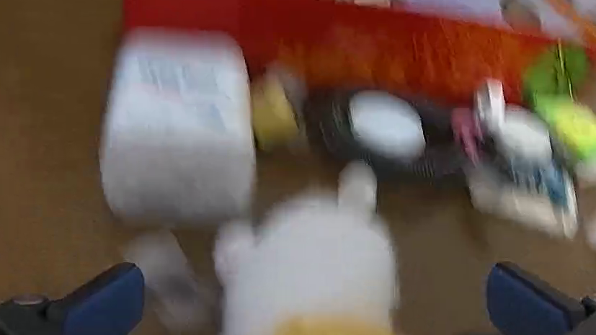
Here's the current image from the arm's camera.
<question>What depth does the camera see the red cardboard container at pixel (x=356, y=27) at? Answer in a sentence.</question>
<answer>The red cardboard container at pixel (x=356, y=27) has a depth from the camera of 29.3 cm.</answer>
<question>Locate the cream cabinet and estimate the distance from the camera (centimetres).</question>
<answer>This image doesn't seem to have a cream cabinet in it.</answer>
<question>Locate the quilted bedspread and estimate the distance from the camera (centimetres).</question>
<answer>There isn't a quilted bedspread in this view.</answer>
<question>Depth estimate for the soft white tissue pack, please. Answer in a sentence.</question>
<answer>The camera sees the soft white tissue pack at a depth of 21.0 cm.</answer>
